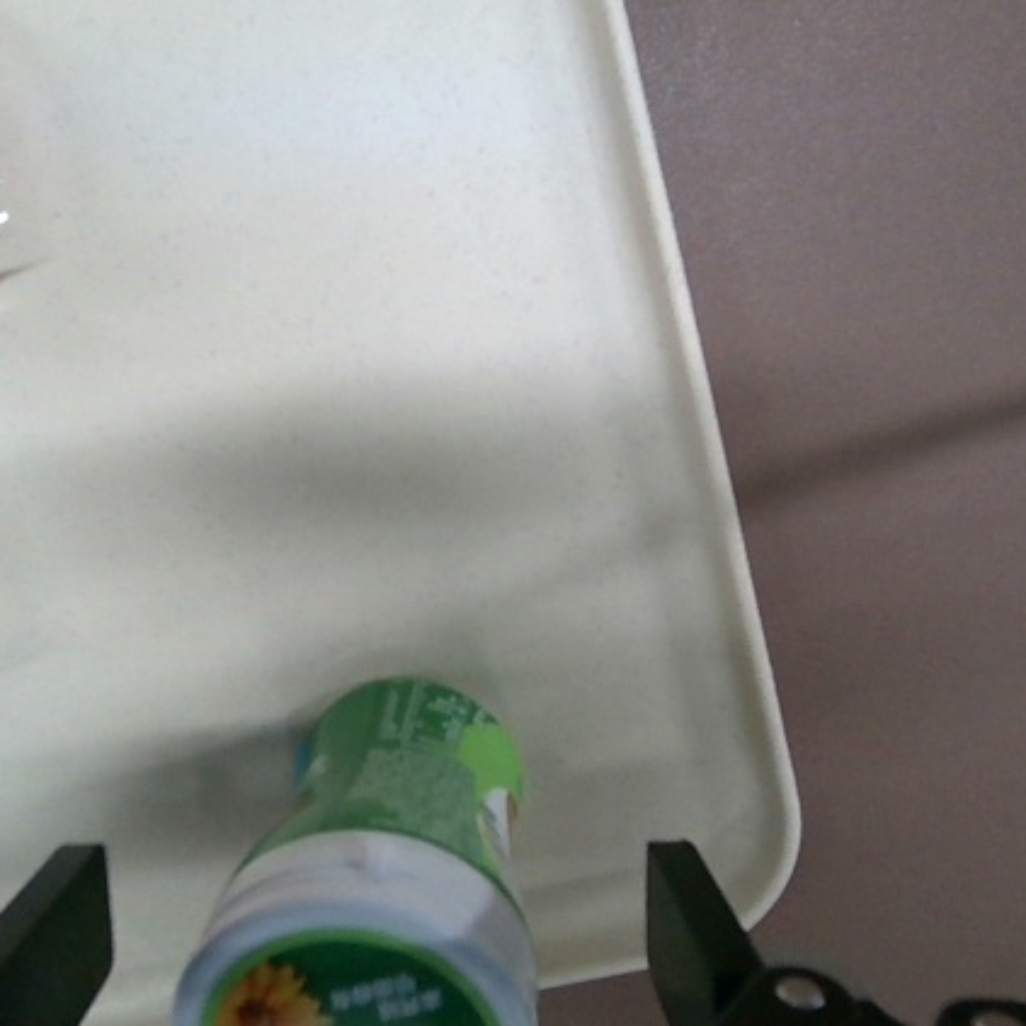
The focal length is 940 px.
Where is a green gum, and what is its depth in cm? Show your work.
Pixel: (389, 886)
Edges: (224, 896), (517, 896)
Span in pixels = 517 - 224 = 293 px
Real span: about 4.4 cm
Depth = focal length * real span / span in pixels = 940 * 4.4 / 293 = 14.1 cm
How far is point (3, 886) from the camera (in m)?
0.230
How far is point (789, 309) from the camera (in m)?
0.186
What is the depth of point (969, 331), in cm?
18.5
